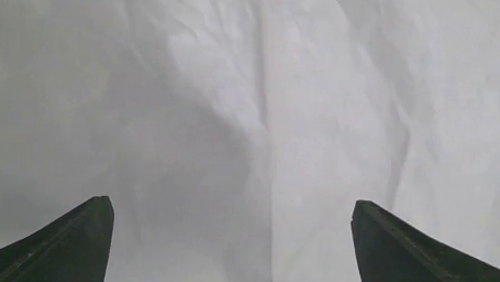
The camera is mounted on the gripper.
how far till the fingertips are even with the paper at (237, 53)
9.1 centimetres
